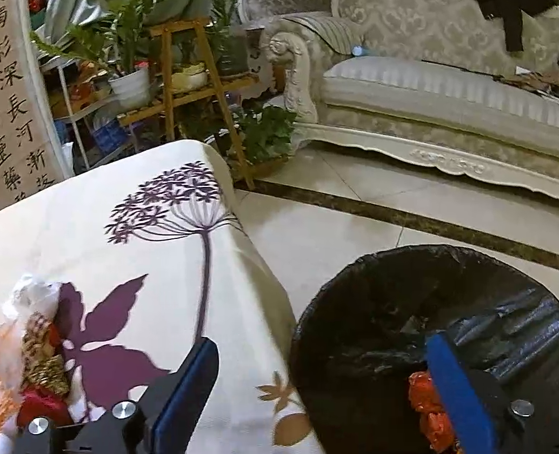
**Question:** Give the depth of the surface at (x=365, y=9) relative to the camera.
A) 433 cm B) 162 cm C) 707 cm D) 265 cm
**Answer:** B

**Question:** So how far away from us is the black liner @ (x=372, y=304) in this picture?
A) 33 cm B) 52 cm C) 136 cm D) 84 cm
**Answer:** A

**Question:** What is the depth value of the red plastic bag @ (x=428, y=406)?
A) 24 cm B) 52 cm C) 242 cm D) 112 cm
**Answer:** A

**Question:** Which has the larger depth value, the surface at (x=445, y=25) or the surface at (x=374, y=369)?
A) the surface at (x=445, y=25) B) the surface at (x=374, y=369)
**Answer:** A

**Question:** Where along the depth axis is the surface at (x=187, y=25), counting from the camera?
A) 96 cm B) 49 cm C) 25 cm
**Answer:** A

